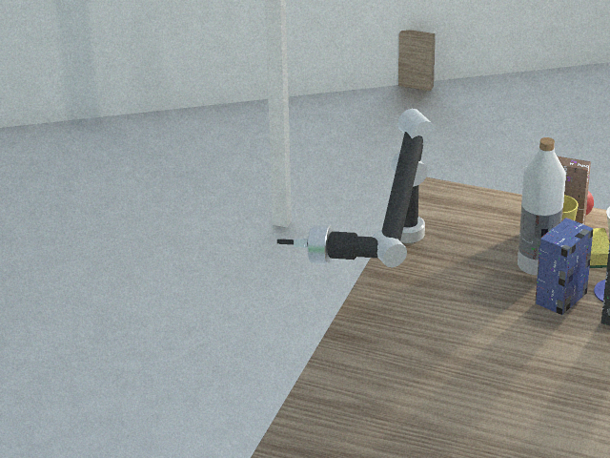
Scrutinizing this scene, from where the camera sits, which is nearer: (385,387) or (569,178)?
(385,387)

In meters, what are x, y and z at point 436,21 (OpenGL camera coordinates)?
(0.491, 0.776, -5.975)

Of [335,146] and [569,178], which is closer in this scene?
[569,178]

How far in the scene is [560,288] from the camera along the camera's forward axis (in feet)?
10.816

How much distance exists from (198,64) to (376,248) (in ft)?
8.763

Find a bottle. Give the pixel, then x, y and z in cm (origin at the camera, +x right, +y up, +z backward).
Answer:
(539, 203), at (49.3, 5.3, -334.8)

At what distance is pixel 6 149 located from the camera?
5749 mm

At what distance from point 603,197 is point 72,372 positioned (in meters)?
1.921

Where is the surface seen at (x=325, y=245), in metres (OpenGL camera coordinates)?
(0.043, -0.035, -3.361)

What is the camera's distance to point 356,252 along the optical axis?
336.8 cm

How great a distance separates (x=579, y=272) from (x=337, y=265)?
6.061 feet

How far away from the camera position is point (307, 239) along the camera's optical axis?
3.396 meters

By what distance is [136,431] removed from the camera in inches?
175.48

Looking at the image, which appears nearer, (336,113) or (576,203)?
(576,203)

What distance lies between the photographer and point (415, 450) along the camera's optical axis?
9.806 feet

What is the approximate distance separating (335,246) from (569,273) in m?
0.491

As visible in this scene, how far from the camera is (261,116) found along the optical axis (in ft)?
19.392

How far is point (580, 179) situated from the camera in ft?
11.457
